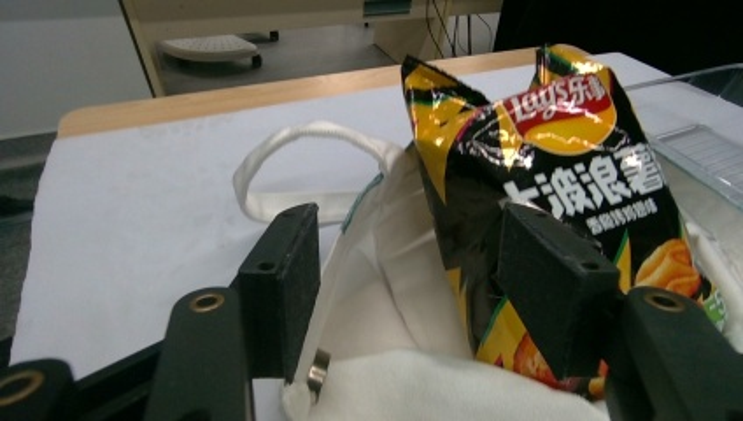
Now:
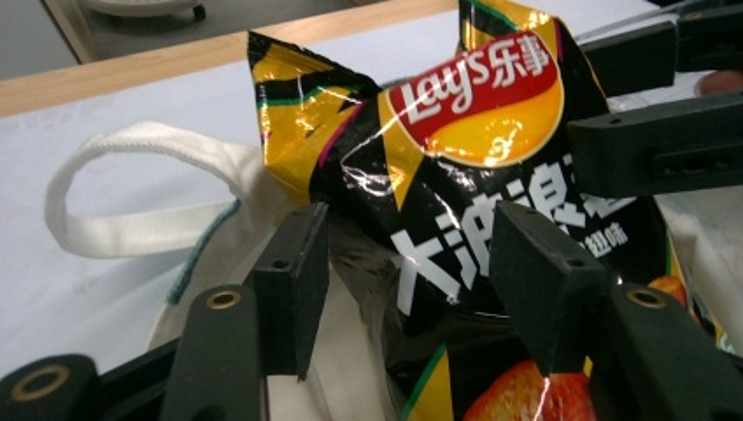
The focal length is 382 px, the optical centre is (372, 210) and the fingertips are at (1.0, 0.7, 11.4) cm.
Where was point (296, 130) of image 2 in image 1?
[429, 122]
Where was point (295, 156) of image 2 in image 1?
[435, 136]
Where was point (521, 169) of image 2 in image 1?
[583, 157]
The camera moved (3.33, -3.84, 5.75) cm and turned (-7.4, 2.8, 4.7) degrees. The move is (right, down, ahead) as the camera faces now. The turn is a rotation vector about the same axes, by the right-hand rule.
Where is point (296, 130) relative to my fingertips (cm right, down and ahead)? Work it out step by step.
Same point in image 1: (429, 122)
Lens distortion: small
Corrected for the turn = (429, 122) rotated by (7.4, -2.8, -4.7) degrees = (402, 65)
Parallax in x = 402 − 296 = 106 px
Pixels from centre = 402 − 372 = 30 px
Depth = (focal length × move right − pixels from centre × move ahead) ÷ parallax = (382 × 3.33 − 30 × 5.75) ÷ 106 = (1272.06 − 172.5) ÷ 106 = 1099.56 ÷ 106 = 10.4 cm
Right of the camera = (x − centre x) × depth ÷ focal length = (296 − 372) × 10.4 ÷ 382 = -2.1 cm
Down from the camera = (y − centre y) × depth ÷ focal length = (130 − 210) × 10.4 ÷ 382 = -2.2 cm
From the fingertips = (right, down, depth) − fingertips = (-2.1, -2.2, 10.4) − (1.0, 0.7, 11.4) = (-3.1, -2.9, -1.0) cm
Between the fingers? no
